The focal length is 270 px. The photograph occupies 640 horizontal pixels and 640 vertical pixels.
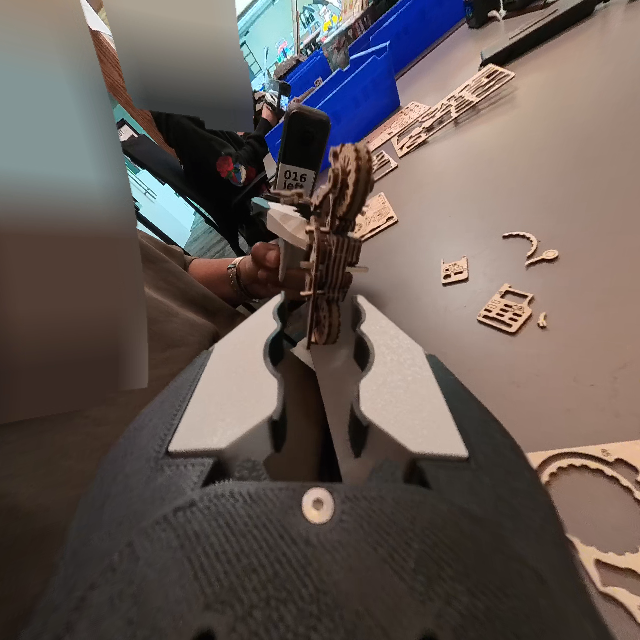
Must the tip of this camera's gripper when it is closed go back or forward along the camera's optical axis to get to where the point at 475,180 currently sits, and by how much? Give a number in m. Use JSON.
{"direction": "forward", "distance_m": 0.152}

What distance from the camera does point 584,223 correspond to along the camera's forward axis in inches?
8.10

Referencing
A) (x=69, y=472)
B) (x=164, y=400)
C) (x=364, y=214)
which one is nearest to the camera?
(x=164, y=400)

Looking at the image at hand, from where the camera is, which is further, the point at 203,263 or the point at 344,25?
the point at 344,25

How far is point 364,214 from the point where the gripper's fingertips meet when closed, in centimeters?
28.5

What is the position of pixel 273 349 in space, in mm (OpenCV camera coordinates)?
(-17, 11, 100)

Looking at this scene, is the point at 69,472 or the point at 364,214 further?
the point at 364,214

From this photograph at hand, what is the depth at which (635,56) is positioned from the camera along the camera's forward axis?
0.28 metres

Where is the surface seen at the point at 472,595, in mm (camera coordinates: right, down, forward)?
(23, 41, 40)

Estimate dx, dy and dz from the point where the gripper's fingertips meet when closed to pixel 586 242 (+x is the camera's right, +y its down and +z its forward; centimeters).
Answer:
(19.6, -4.3, 4.4)

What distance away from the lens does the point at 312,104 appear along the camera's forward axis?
2.244 feet

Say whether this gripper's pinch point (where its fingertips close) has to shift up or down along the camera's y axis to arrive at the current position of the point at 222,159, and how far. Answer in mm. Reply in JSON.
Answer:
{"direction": "up", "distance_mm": 570}

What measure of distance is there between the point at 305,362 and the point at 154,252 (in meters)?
0.22

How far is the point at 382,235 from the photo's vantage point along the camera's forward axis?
1.129ft

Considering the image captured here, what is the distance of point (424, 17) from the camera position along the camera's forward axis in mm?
672

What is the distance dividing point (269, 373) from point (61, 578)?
2.13 inches

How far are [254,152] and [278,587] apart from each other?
1.26 m

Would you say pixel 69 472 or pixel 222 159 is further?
pixel 222 159

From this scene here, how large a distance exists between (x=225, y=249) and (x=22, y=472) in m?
3.34

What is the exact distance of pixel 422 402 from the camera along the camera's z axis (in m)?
0.07

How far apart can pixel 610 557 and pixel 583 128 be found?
1.140 ft

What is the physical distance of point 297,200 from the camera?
0.862 feet

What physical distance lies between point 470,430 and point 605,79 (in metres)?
0.44

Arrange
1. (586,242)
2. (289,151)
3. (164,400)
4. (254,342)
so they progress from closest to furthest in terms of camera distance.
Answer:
1. (164,400)
2. (254,342)
3. (586,242)
4. (289,151)

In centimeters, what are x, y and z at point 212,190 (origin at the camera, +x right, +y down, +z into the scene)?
(-45.7, -55.0, 114.1)

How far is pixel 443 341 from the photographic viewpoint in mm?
215

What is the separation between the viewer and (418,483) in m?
0.07
